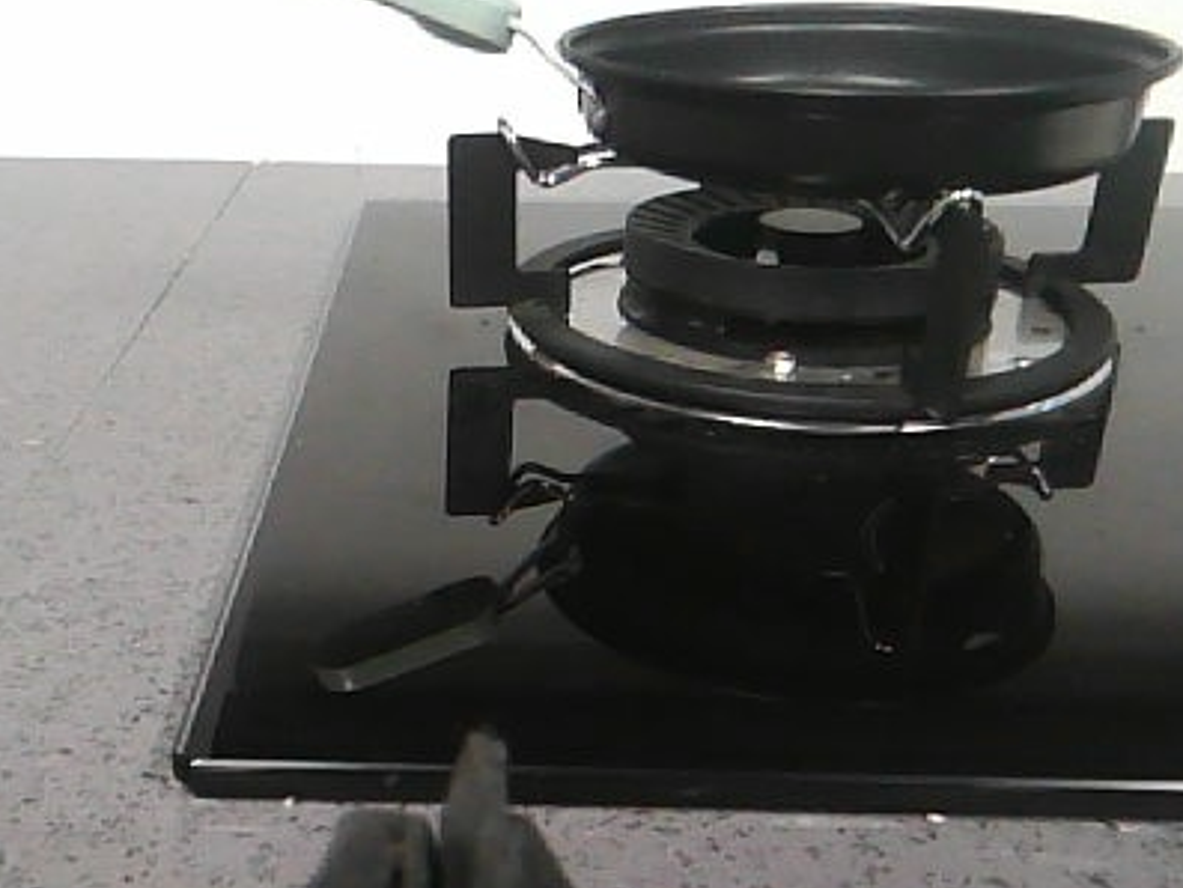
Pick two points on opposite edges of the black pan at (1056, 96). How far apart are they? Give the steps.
Actual span ≈ 13.5 cm
Edge pixels: (597, 101), (1142, 101)
Span in pixels = 1142 - 597 = 545 px
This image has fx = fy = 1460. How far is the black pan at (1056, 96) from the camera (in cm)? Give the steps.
Distance from the camera = focal length × actual span / span in pixels = 1460 × 13.5 / 545 = 36.2 cm
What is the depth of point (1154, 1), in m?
0.66
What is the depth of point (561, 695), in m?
0.27
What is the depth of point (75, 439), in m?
0.39
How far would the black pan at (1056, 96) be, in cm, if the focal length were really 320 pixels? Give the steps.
Distance from the camera = focal length × actual span / span in pixels = 320 × 13.5 / 545 = 7.9 cm
